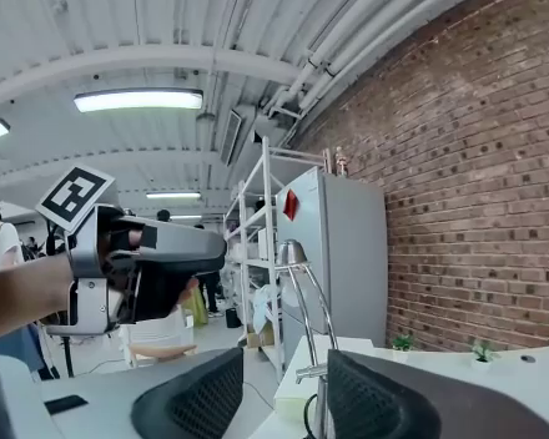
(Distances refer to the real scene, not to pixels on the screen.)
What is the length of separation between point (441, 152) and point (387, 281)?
85.2 centimetres

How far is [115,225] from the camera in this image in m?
0.14

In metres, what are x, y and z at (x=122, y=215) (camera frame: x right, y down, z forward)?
(-0.138, -0.009, 0.149)

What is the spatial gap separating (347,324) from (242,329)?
2075 mm

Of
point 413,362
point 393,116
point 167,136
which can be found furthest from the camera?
point 167,136

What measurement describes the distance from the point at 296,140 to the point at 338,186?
1.75m

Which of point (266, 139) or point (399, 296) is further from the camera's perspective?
point (266, 139)

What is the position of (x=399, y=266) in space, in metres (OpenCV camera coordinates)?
(0.817, 0.277, 1.057)

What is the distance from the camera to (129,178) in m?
3.75

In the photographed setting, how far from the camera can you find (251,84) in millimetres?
1973

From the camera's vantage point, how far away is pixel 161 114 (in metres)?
2.23

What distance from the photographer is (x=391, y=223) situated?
45.66 inches

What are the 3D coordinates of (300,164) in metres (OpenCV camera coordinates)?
(0.224, -0.499, 1.682)

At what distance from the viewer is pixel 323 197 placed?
948 mm

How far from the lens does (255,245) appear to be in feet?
7.47

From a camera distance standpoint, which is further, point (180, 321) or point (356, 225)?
point (180, 321)

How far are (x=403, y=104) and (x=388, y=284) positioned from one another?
1.24 meters

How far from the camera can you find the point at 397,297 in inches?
40.92

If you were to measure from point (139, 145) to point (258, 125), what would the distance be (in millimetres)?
2119

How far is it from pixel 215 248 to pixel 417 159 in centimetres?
129.9

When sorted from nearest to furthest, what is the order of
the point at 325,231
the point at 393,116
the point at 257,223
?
1. the point at 325,231
2. the point at 393,116
3. the point at 257,223

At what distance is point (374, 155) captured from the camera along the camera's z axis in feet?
4.31

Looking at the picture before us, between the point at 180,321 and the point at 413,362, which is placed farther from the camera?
the point at 180,321
